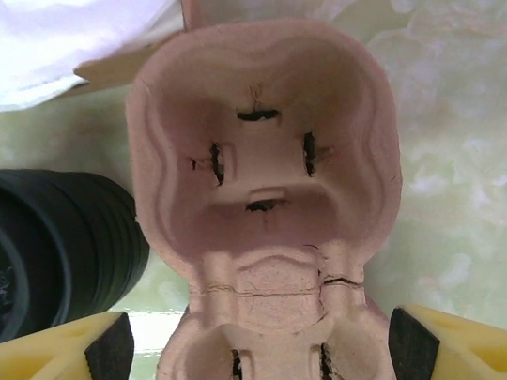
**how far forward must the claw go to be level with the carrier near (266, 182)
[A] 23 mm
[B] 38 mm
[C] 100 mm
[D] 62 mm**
[C] 100 mm

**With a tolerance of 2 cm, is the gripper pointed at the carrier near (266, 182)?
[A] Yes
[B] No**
[A] Yes

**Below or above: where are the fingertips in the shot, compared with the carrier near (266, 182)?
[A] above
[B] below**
[B] below

